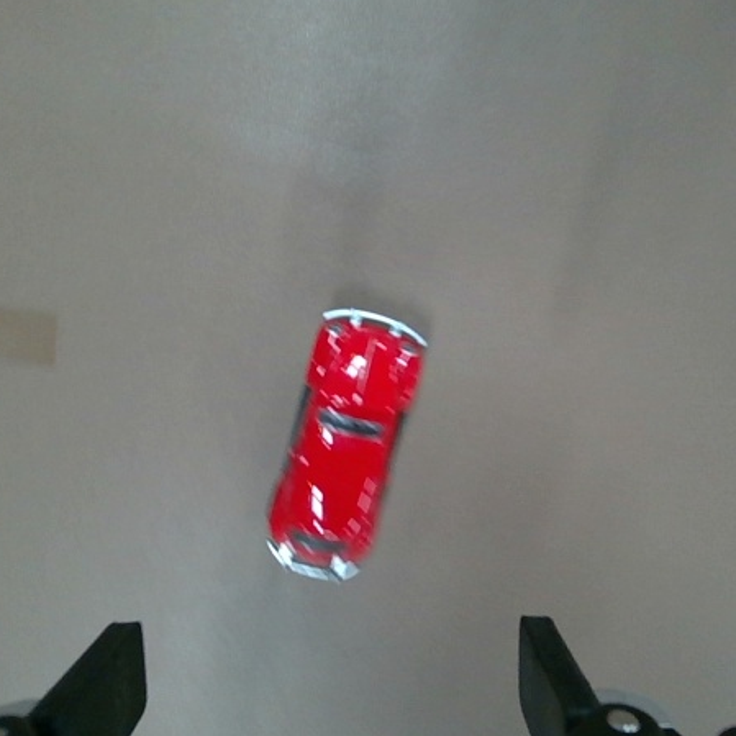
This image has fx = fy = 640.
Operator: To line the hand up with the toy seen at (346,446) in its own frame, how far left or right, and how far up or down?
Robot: Move the gripper 0.001 metres left and 0.032 metres up.
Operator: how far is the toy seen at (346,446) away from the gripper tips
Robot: Estimated at 0.099 metres.
